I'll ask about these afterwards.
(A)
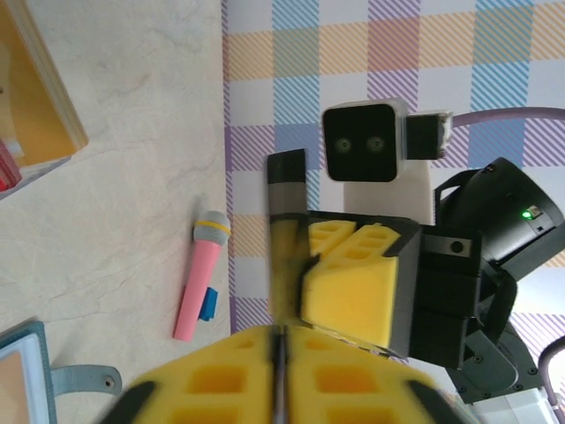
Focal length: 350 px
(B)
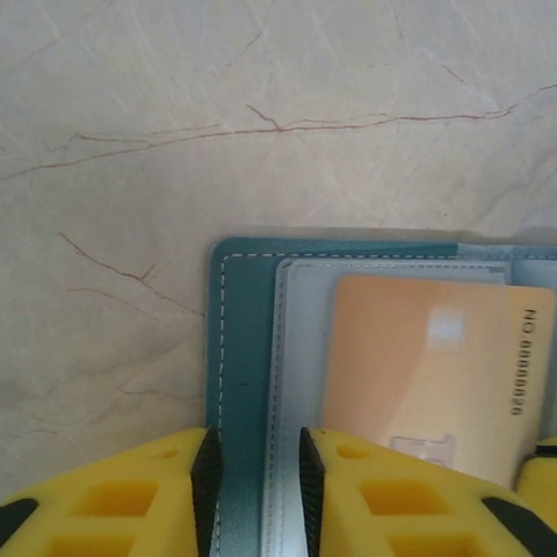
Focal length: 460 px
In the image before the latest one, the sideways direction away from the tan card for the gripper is right.
